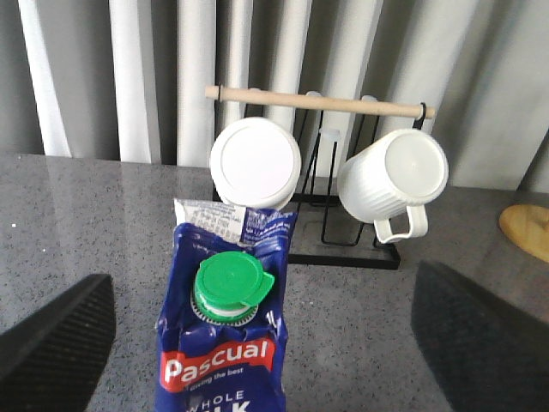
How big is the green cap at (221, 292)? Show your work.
True size ≈ 3.2 cm
Opposite edges: (205, 314), (252, 255)
Apparent size = √((252 − 205)² + (314 − 255)²) = 75 px
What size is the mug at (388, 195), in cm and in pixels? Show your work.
True size ≈ 11.2 cm
Opposite edges: (355, 217), (445, 158)
Apparent size = √((445 − 355)² + (217 − 158)²) = 108 px
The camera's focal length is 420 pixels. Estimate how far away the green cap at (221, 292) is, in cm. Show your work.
Depth = focal length × true size / apparent size = 420 × 3.2 / 75 = 17.9 cm
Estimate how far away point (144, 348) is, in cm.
36.8
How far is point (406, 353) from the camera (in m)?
0.394
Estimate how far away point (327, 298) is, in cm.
44.1
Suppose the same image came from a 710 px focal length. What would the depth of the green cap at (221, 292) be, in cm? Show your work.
Depth = focal length × true size / apparent size = 710 × 3.2 / 75 = 30.3 cm
